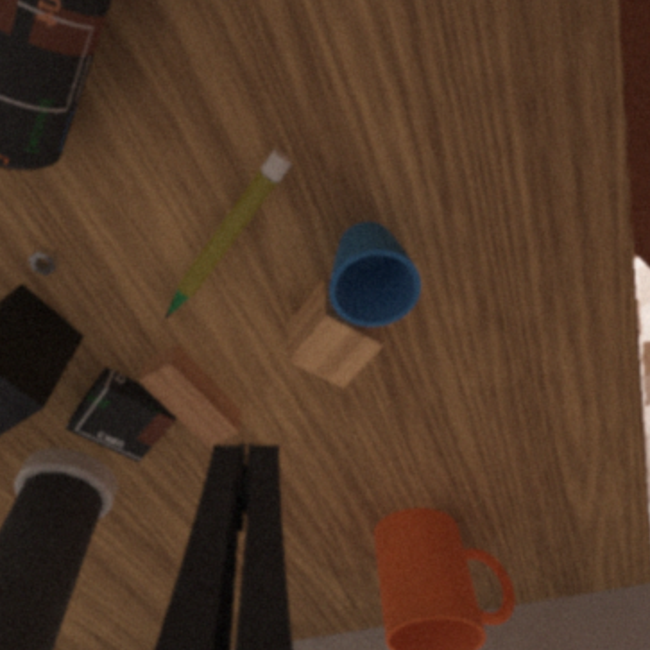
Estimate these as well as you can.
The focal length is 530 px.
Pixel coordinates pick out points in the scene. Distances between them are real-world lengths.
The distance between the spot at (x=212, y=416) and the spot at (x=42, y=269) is 16.5cm.
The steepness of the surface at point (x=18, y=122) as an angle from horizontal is 34 deg.
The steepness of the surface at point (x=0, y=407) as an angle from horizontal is 0 deg.
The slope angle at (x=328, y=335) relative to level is 0 deg.
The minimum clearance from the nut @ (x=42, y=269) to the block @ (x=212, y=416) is 9.8cm.
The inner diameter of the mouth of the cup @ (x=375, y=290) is 4.7cm.
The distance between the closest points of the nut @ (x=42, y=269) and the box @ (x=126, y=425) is 9.1cm.
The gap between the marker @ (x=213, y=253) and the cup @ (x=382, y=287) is 5.4cm.
